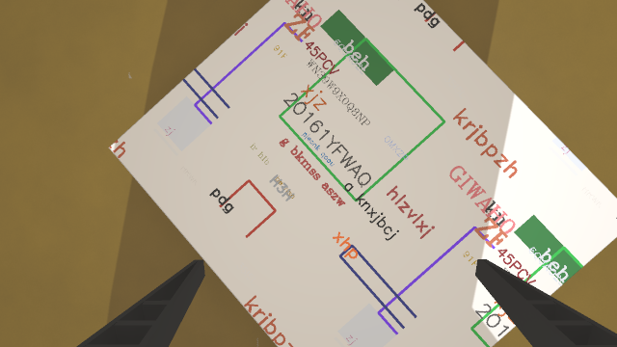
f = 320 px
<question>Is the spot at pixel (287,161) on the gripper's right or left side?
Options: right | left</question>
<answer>left</answer>
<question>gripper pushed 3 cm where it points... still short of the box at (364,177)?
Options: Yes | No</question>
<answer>Yes</answer>
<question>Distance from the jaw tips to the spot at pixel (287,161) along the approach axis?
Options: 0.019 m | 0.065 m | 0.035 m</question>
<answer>0.065 m</answer>
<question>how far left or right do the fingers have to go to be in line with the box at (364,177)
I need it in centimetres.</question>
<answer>Right 1.8 cm</answer>
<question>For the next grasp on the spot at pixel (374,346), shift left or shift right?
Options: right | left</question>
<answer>right</answer>
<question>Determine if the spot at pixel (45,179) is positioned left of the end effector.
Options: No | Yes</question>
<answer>Yes</answer>
